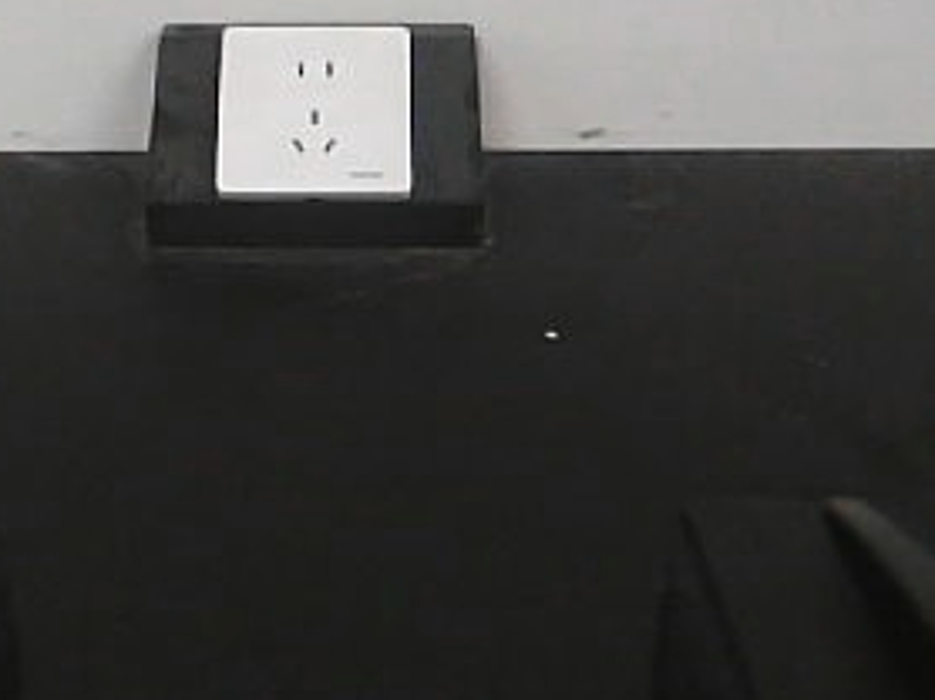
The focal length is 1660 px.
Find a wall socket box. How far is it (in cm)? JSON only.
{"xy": [297, 132], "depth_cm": 72.9}
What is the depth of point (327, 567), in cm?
55.8
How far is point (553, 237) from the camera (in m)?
0.73
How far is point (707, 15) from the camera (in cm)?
76.5
